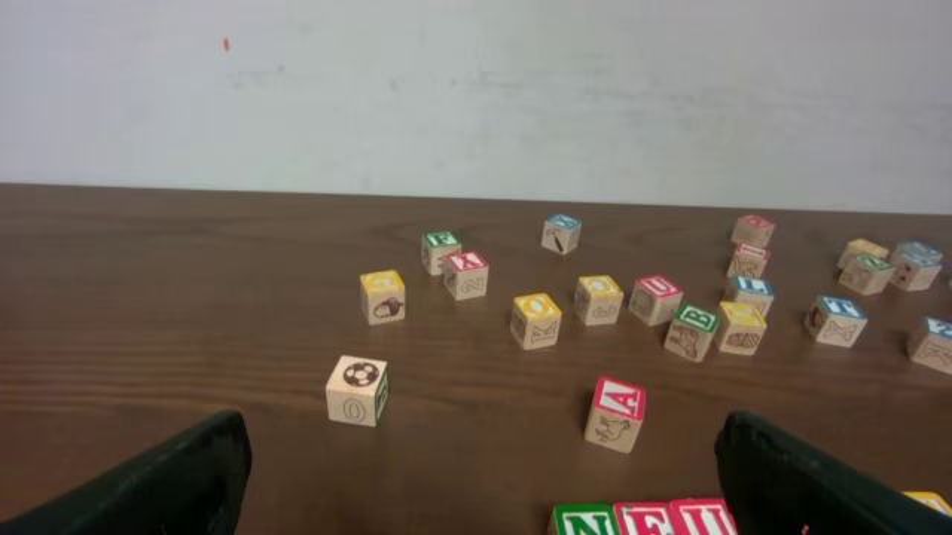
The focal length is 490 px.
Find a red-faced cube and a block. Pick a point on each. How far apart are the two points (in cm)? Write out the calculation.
Red-faced cube: at (464, 265), depth ≈ 42.0 cm
Block: at (359, 384), depth ≈ 28.9 cm
Offset in the image plane ≈ 9.3 cm
Depth offset = 42.0 - 28.9 = 13.1 cm
Straight-line distance = √(offset in the image plane² + depth offset²) = √(9.3² + 13.1²) = 16.1 cm
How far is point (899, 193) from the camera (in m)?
0.689
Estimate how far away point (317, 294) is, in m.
0.419
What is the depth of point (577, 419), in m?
0.320
